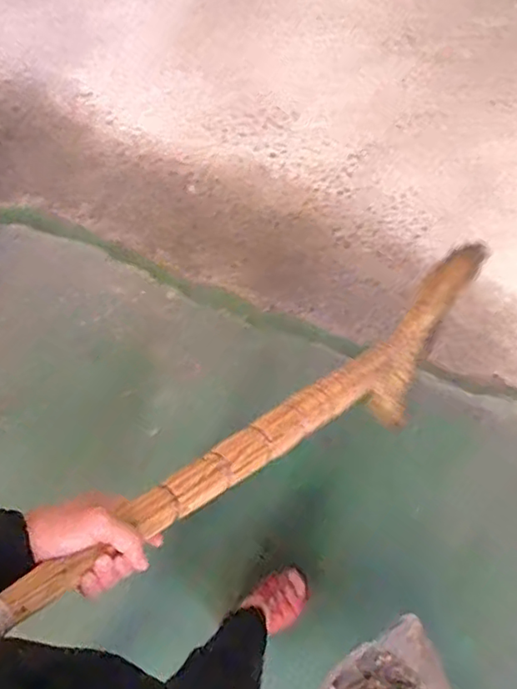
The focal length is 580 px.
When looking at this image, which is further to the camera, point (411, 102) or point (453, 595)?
point (411, 102)

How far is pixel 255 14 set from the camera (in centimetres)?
195.5

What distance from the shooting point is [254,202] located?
5.654ft

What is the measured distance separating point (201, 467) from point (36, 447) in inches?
45.98

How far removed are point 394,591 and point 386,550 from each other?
0.346 ft

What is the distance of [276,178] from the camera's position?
175.5 centimetres

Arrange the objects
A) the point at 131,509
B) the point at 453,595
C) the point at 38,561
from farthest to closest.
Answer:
the point at 453,595 > the point at 131,509 > the point at 38,561

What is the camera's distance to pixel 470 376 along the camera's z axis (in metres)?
1.596

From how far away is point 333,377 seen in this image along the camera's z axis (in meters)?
0.753

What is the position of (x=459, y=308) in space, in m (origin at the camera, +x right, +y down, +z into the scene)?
(0.546, -0.105, 1.657)

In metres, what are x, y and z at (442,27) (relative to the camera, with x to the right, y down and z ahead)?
(0.629, -1.103, 2.030)

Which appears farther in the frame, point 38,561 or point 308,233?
point 308,233

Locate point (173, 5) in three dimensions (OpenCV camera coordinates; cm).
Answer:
(-29.7, -118.0, 192.2)

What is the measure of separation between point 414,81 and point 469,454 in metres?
1.192

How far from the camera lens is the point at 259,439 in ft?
1.970

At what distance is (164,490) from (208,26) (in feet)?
6.097

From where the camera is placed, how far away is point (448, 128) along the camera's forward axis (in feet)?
6.053

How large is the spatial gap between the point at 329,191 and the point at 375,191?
0.134 m

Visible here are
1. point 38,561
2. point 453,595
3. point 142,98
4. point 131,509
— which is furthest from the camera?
point 142,98

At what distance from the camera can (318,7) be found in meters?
1.983

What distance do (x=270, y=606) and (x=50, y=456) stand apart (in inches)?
27.94

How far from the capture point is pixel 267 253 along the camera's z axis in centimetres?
169.5
